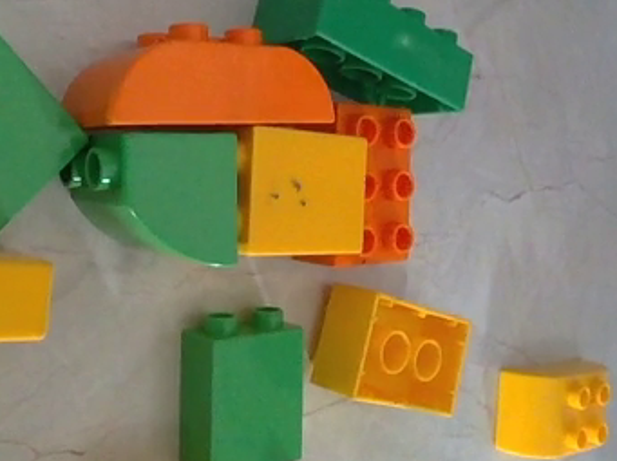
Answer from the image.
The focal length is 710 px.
Which side border of the image, right or left, has less space between it and the orange curved brick at <201, 84>? -> left
Which direction, left or right, is a sideways-moving arm going if it passes over the square yellow brick at <389, 349> before the orange curved brick at <201, 84>? -> left
Suppose a camera move to centre the smaller yellow brick at <550, 411> is too small. Which side of centre will the smaller yellow brick at <550, 411> still be on, left or right? -> right
Would it be correct to say the smaller yellow brick at <550, 411> sits farther from the lens than the orange curved brick at <201, 84>? -> yes
Would pushing the small green brick at <241, 395> toward the square yellow brick at <389, 349> send it rightward in this image? -> yes
The gripper is over the small green brick at <241, 395> and must go to the smaller yellow brick at <550, 411>. Which way across the image should it move, right or left? -> right
